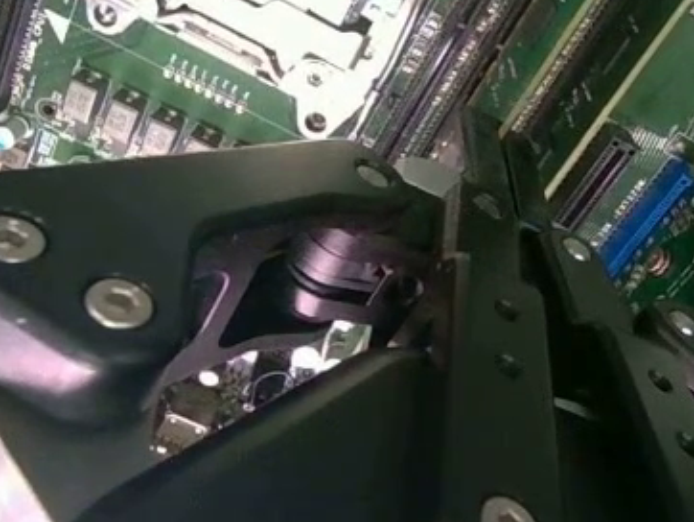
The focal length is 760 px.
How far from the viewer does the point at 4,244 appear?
76 mm

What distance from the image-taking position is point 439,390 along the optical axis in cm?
8.1

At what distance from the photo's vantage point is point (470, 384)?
0.266 feet

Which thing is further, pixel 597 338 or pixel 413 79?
pixel 413 79

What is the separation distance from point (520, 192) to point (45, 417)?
0.319 ft

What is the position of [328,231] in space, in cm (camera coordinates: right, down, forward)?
(-0.2, -0.4, 11.2)

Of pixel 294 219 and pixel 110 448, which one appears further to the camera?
pixel 294 219

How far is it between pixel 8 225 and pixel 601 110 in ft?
0.38

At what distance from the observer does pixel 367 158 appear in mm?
121

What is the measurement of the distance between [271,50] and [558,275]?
95 millimetres

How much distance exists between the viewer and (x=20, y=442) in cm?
7.1

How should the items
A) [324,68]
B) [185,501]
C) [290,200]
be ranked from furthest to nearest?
[324,68], [290,200], [185,501]

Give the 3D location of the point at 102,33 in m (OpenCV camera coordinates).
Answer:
(-0.059, -0.056, 0.188)

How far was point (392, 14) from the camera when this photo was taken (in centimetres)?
17.2

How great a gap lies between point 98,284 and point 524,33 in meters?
0.12

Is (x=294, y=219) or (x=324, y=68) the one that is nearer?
(x=294, y=219)

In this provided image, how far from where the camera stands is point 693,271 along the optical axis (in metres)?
0.16

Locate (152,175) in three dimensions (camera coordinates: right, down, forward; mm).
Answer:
(-23, -10, 94)

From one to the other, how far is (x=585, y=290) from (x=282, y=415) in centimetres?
6.1

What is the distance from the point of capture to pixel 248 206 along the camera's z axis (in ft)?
0.32

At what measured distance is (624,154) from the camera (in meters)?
0.18

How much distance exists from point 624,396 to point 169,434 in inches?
6.88

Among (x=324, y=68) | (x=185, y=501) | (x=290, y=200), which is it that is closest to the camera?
(x=185, y=501)
